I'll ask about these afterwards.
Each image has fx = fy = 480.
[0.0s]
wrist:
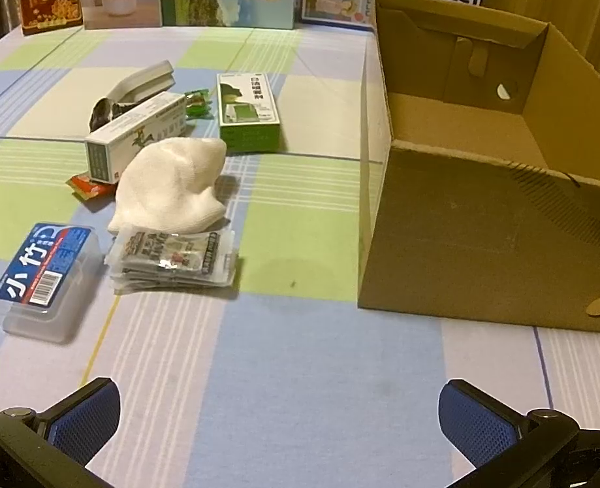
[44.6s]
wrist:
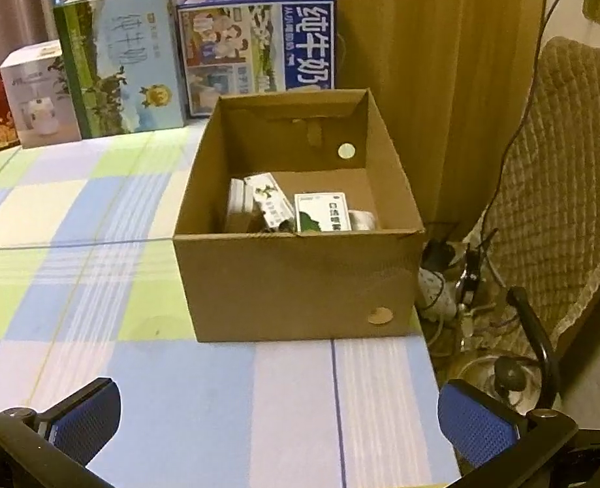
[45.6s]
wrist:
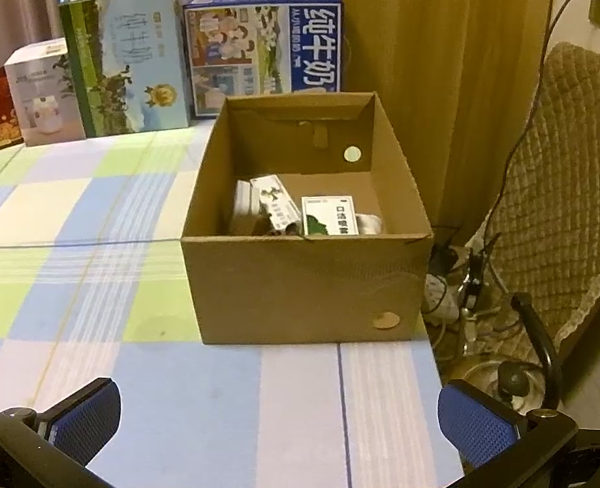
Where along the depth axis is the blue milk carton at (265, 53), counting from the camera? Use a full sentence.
In camera coordinates, the blue milk carton at (265, 53) has a depth of 838 millimetres.

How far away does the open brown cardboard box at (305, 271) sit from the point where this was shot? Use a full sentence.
The camera is separated from the open brown cardboard box at (305, 271) by 423 millimetres.

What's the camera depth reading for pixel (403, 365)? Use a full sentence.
The estimated depth of pixel (403, 365) from the camera is 458 millimetres.

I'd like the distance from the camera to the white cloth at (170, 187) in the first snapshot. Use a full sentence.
In camera coordinates, the white cloth at (170, 187) in the first snapshot has a depth of 366 millimetres.

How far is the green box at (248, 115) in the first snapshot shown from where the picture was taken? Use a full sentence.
The green box at (248, 115) in the first snapshot shown lies at roughly 454 millimetres from the camera.

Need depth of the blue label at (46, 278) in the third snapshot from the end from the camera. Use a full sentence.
The distance between the lens and the blue label at (46, 278) in the third snapshot from the end is 290 millimetres.

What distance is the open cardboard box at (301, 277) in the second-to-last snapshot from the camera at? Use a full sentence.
The open cardboard box at (301, 277) in the second-to-last snapshot lies at roughly 430 millimetres from the camera.

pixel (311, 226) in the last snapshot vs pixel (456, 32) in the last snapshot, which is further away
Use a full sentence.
Measured from the camera, the farther of pixel (311, 226) in the last snapshot and pixel (456, 32) in the last snapshot is pixel (456, 32) in the last snapshot.

